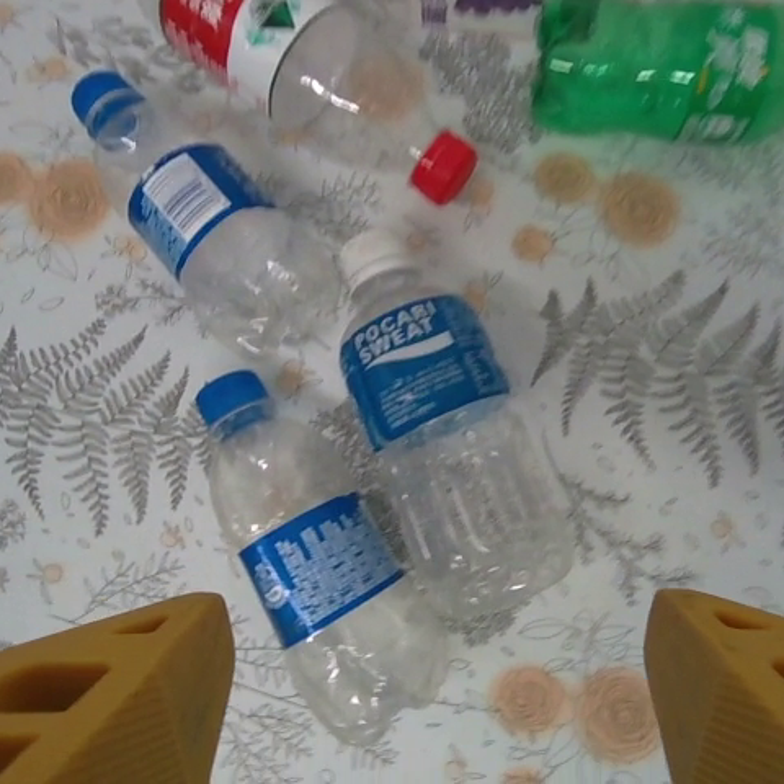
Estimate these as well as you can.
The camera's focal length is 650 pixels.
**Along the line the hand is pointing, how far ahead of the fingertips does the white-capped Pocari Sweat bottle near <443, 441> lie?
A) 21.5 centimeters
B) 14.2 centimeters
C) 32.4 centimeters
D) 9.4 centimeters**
B)

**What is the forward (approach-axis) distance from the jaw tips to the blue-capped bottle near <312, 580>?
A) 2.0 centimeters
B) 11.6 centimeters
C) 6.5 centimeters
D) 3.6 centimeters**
B)

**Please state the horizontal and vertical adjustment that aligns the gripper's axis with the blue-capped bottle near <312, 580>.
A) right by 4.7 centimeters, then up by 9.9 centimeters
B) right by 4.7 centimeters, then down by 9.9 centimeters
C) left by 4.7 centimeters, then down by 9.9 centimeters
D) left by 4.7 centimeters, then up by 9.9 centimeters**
C)

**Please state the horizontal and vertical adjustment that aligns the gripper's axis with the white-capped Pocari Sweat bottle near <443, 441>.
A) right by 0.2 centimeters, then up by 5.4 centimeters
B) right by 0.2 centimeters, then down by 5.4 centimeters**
B)

